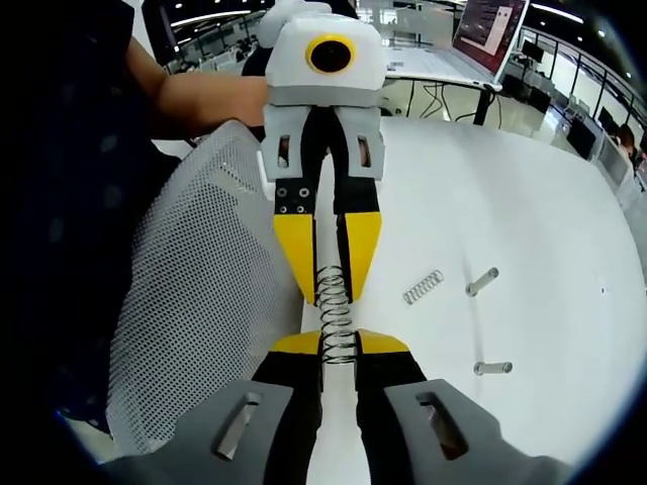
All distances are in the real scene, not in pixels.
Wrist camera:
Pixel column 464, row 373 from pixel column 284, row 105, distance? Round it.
30 cm
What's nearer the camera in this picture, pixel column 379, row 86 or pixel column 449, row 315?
Pixel column 379, row 86
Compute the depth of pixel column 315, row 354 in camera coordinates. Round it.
8 cm
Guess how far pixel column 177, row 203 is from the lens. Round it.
15 cm
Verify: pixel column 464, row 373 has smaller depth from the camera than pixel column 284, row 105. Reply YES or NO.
NO
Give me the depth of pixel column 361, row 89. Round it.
11 cm
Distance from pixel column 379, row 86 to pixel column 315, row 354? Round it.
16 cm
